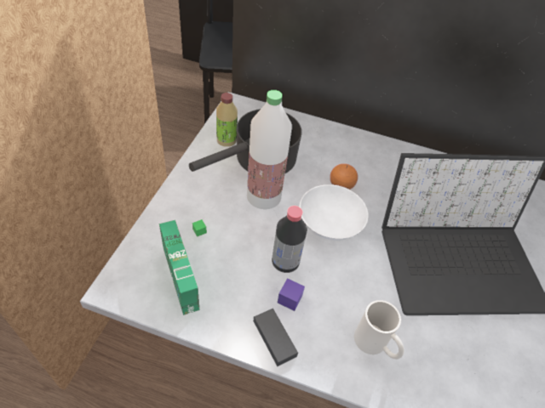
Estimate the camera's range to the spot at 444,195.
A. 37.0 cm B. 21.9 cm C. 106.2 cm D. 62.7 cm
C. 106.2 cm
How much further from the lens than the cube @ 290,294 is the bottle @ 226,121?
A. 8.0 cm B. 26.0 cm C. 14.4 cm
B. 26.0 cm
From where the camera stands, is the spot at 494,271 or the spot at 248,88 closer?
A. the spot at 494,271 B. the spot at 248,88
A. the spot at 494,271
